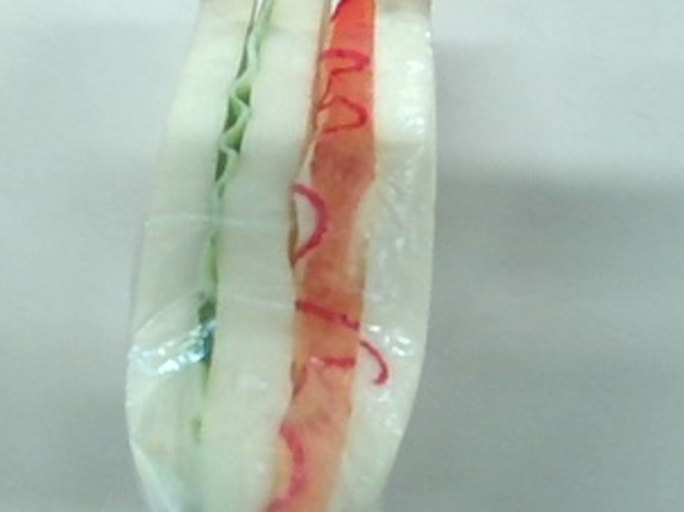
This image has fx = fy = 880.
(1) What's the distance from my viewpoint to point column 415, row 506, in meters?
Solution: The depth is 0.293 meters.
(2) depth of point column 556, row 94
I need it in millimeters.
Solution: I'd estimate 258 millimeters.
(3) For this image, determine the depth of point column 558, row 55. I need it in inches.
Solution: Its depth is about 10.1 inches.
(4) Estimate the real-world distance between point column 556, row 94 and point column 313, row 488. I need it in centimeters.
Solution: About 17.0 centimeters, straight-line.
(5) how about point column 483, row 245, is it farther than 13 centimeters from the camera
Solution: yep
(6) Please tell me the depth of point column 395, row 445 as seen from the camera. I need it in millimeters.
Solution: Roughly 131 millimeters.
